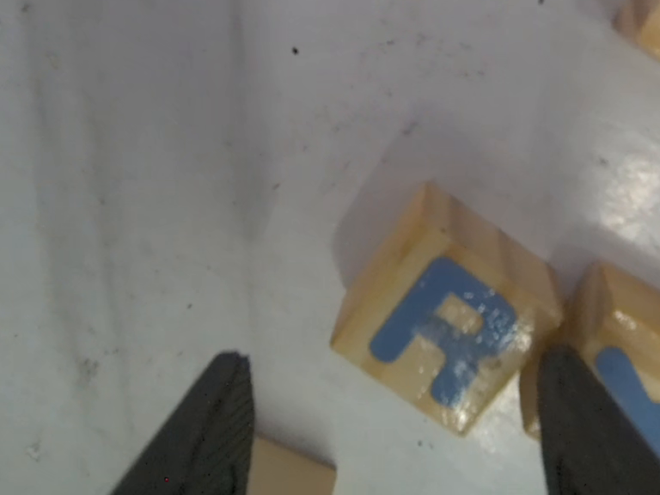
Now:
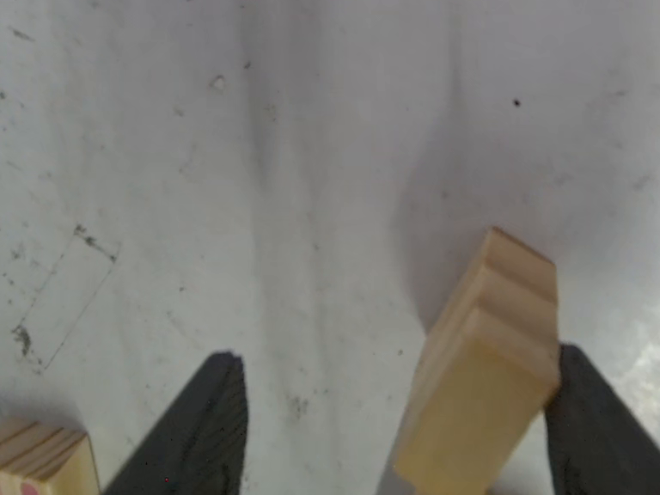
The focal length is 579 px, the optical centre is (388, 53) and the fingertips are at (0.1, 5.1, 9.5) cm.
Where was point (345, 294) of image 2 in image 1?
[133, 249]
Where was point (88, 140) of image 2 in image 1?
out of view
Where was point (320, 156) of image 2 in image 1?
[104, 106]
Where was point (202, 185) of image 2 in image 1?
out of view
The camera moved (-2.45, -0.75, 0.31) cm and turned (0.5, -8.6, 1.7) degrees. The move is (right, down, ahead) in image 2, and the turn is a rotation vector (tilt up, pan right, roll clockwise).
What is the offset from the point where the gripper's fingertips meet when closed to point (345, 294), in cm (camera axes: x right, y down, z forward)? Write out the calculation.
Same point in image 1: (133, 249)
Lens distortion: small
Corrected for the turn = (133, 249) rotated by (-0.5, 8.6, -1.7) degrees = (236, 250)
Disparity in x = 236 - 345 = -109 px
Pixels from centre = 236 - 388 = -152 px
Depth = (focal length * move right - pixels from centre * move ahead) / disparity = (579 * (-2.45) - (-152) * 0.31) / (-109) = (-1418.55 - (-47.12)) / (-109) = -1371.43 / (-109) = 12.6 cm
Right of the camera: about -0.9 cm
Down from the camera: about 4.9 cm
Offset = (right, down, depth) - fingertips = (-0.9, 4.9, 12.6) - (0.1, 5.1, 9.5) = (-1.0, -0.2, 3.1) cm
Would the fingertips close on that exact spot? no
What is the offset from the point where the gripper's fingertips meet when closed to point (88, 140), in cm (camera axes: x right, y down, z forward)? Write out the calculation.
Same point in image 1: out of view, so can't triangulate
Estimated depth: about 13.6 cm
Right of the camera: about -7.1 cm
Down from the camera: about 1.9 cm
Offset = (right, down, depth) - fingertips = (-7.1, 1.9, 13.6) - (0.1, 5.1, 9.5) = (-7.2, -3.2, 4.1) cm
Would the fingertips close on that exact spot? no
